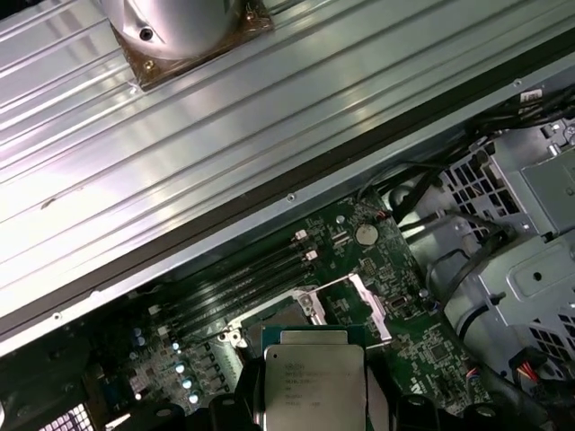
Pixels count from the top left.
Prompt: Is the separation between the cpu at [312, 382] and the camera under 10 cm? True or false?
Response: False

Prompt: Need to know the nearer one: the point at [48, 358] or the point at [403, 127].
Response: The point at [403, 127]

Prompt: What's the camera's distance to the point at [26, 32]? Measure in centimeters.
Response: 39.7 cm

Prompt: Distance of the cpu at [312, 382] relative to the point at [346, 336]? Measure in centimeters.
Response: 2.4 cm

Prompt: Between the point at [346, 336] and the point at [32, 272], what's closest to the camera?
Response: The point at [346, 336]

